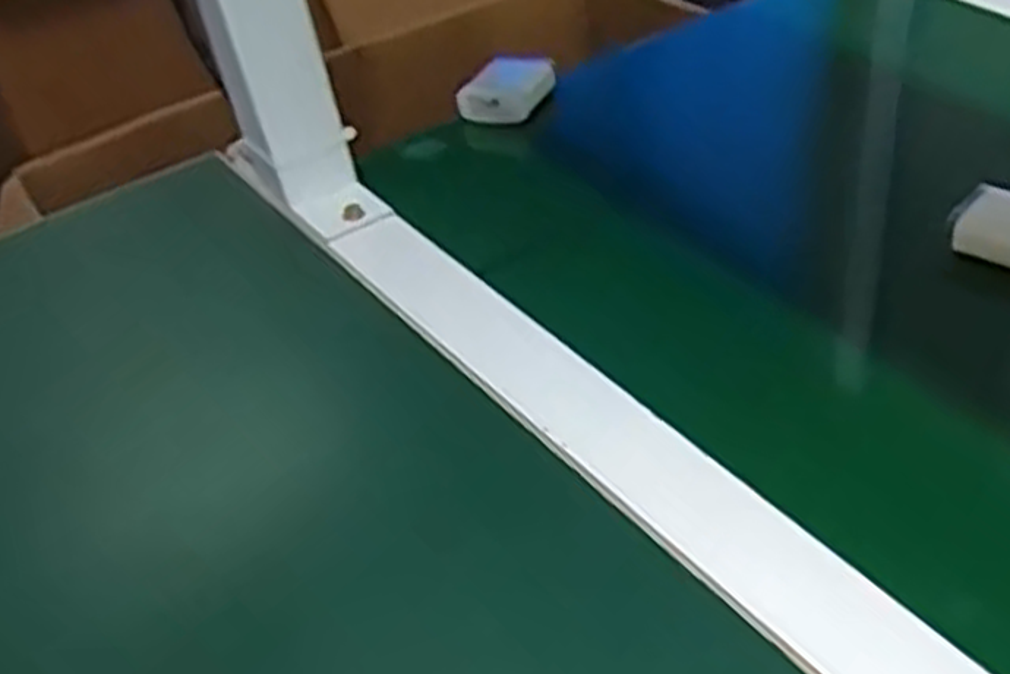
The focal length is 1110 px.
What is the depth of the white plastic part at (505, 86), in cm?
64.8
